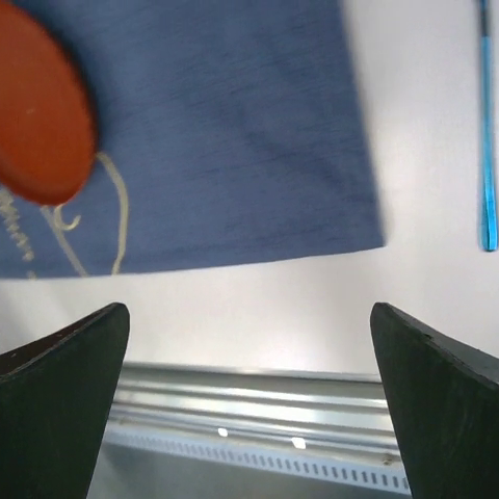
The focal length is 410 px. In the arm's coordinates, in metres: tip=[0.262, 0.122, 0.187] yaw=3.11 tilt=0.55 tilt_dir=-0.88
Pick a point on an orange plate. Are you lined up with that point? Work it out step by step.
Orange plate: pixel (12, 88)
Where the gripper would land: (340, 181)
Offset right in the image ≈ -0.296 m
Offset up in the image ≈ 0.051 m
Image right, in the arm's axes = (cos(yaw), sin(yaw)) = (cos(3.11), sin(3.11)) = (-1.000, 0.032)
Image up, in the arm's axes = (-sin(yaw), cos(yaw)) = (-0.032, -1.000)
Move = offset right × image right + offset up × image up = -0.296 × (-1.000, 0.032) + 0.051 × (-0.032, -1.000) = (0.294, -0.060) m
Goal = tip + move = (0.262, 0.122) + (0.294, -0.060) = (0.556, 0.062) m
Length of the move = √(0.294² + (-0.060)²) = 0.300 m
Lined up (within 0.02 m)? 0.300 ≥ 0.02, so no
